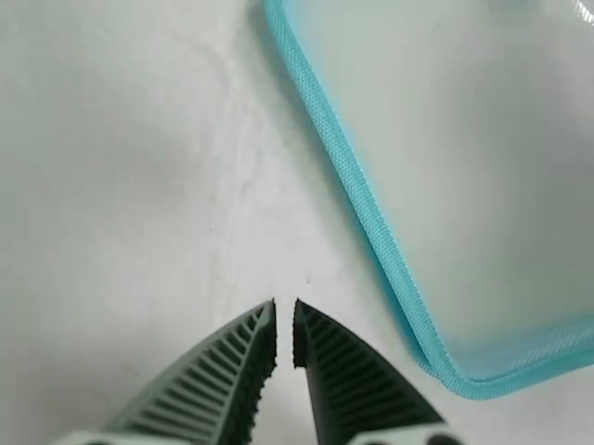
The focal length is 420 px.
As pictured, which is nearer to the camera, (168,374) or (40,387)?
(168,374)

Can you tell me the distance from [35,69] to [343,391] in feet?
0.688

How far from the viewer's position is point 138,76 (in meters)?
0.203

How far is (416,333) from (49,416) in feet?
0.653

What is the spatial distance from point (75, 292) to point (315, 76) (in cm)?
16.2

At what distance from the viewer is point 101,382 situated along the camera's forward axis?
221 mm

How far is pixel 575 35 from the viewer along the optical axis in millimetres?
189

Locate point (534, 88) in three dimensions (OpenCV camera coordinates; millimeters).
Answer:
(109, -63, 193)

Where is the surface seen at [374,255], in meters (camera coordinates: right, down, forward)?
(0.038, 0.015, 0.206)

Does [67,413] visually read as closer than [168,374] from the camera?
No

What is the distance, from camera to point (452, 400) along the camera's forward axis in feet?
0.696

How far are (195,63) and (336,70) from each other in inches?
2.63

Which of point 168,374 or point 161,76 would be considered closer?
point 168,374

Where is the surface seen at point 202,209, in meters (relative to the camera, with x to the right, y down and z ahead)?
(-0.047, -0.008, 0.208)

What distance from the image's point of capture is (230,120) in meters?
0.202

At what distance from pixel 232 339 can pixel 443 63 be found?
0.159m

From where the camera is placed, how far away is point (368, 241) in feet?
0.674

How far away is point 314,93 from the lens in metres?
0.196

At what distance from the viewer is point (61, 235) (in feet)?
0.702

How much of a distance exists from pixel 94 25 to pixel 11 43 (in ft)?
0.142

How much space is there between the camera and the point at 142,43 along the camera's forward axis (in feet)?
0.657
